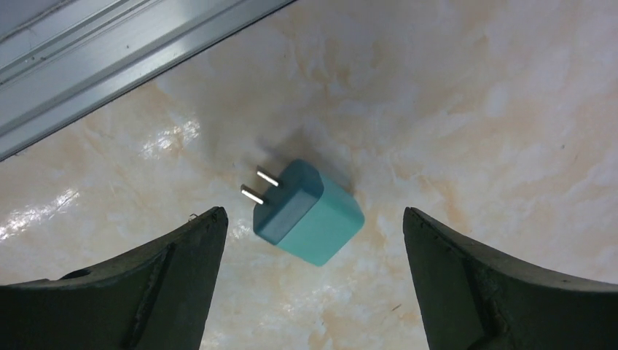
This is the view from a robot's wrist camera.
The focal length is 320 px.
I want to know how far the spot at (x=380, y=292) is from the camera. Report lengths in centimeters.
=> 22.3
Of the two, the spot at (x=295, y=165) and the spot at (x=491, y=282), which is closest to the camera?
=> spot at (x=491, y=282)
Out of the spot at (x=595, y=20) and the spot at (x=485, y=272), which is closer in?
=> spot at (x=485, y=272)
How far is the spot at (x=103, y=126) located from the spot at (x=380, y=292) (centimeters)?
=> 19.7
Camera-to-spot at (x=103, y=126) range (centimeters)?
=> 15.0
